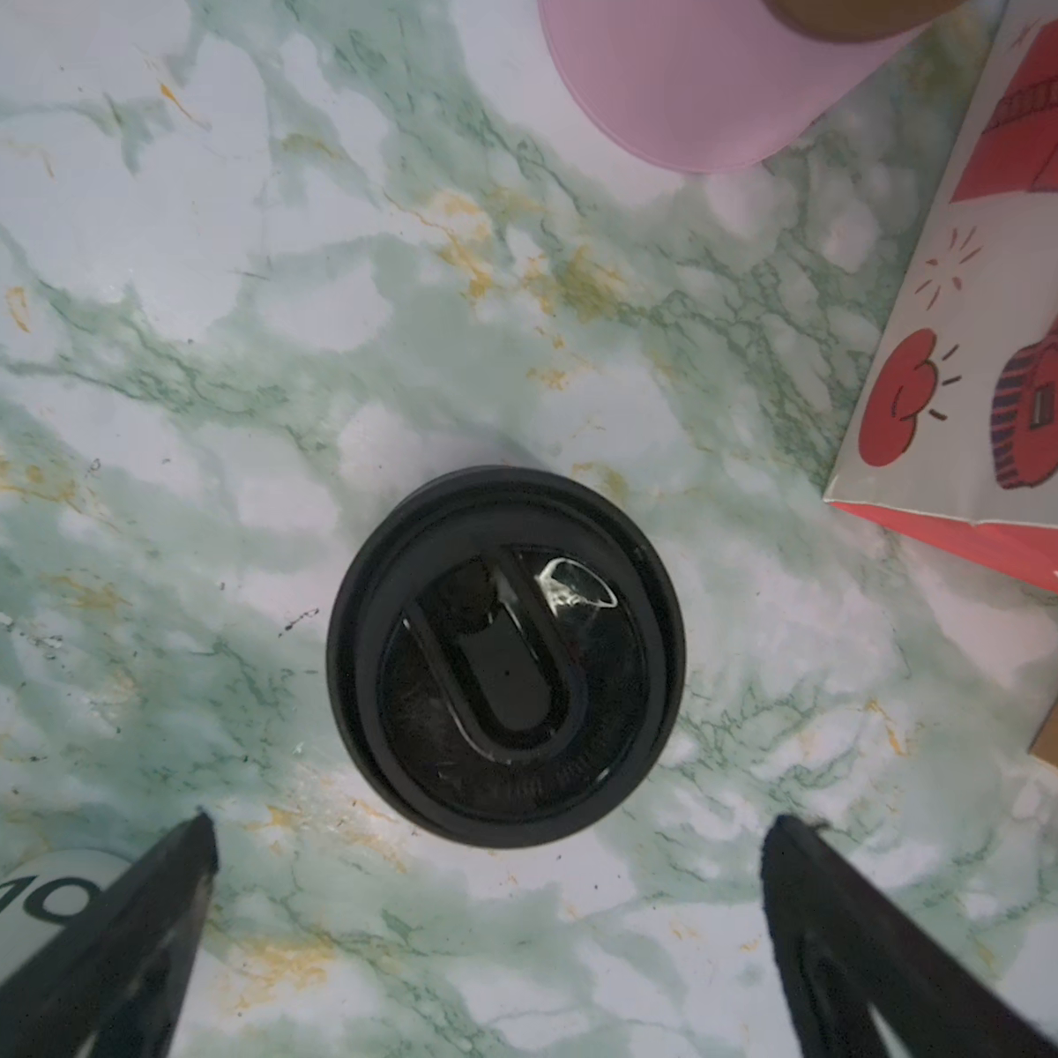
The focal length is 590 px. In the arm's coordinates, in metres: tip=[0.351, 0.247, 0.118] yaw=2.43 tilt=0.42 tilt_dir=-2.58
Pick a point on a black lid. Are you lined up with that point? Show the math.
Black lid: at (505, 637)
Spot straight below the gripper: (454, 735)
Offset right in the picture ≈ 0.011 m
Offset up in the picture ≈ 0.021 m
Picture right, in the arm's axes = (cos(yaw), sin(yaw)) = (cos(2.43), sin(2.43)) = (-0.757, 0.653)
Picture up, in the arm's axes = (-sin(yaw), cos(yaw)) = (-0.653, -0.757)
Move = offset right * picture right + offset up * picture up = 0.011 * (-0.757, 0.653) + 0.021 * (-0.653, -0.757) = (-0.022, -0.009) m
New position = tip + move = (0.351, 0.247) + (-0.022, -0.009) = (0.329, 0.238) m
Distance to move = sqrt((-0.022)^2 + (-0.009)^2) = 0.024 m
Lined up (within 0.02 m)? 0.024 >= 0.02, so no
